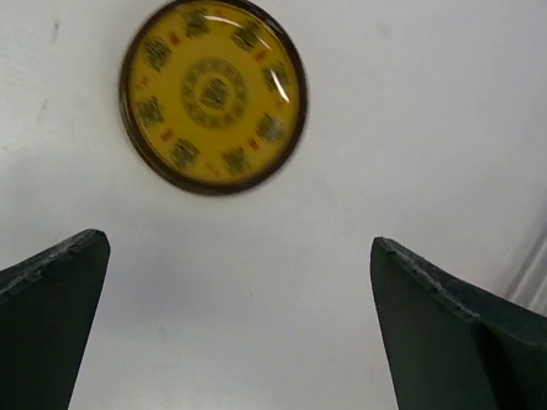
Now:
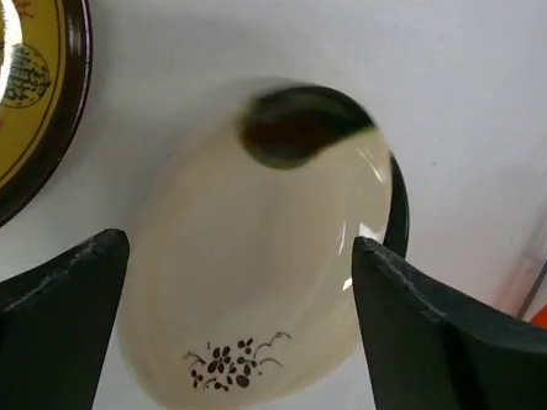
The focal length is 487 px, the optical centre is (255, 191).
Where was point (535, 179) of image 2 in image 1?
[492, 261]
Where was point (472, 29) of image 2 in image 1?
[457, 164]
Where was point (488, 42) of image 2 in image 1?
[466, 173]
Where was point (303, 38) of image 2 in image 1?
[378, 147]
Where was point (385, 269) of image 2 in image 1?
on the gripper
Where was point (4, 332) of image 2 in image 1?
on the gripper
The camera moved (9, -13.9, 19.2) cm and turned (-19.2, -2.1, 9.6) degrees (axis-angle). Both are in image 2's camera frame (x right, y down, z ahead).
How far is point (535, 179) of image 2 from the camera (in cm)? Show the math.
Same point in image 1: (492, 261)
Lens distortion: small
Corrected for the turn = (492, 261) rotated by (19.2, 2.1, -9.6) degrees = (515, 52)
Parallax in y = 52 - 179 = -127 px
Pixels from centre = 52 - 191 = -139 px
Depth = (focal length * move down - pixels from centre * move ahead) / parallax = (487 * (-13.9) - (-139) * 19.2) / (-127) = (-6769.3 - (-2668.8)) / (-127) = -4100.5 / (-127) = 32.3 cm
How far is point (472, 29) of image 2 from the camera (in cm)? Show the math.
Same point in image 1: (457, 164)
Lens distortion: small
Corrected for the turn = (457, 164) rotated by (19.2, 2.1, -9.6) degrees = (476, -51)
Parallax in y = -51 - 29 = -80 px
Pixels from centre = -51 - 191 = -242 px
Depth = (focal length * move down - pixels from centre * move ahead) / parallax = (487 * (-13.9) - (-242) * 19.2) / (-80) = (-6769.3 - (-4646.4)) / (-80) = -2122.9 / (-80) = 26.5 cm
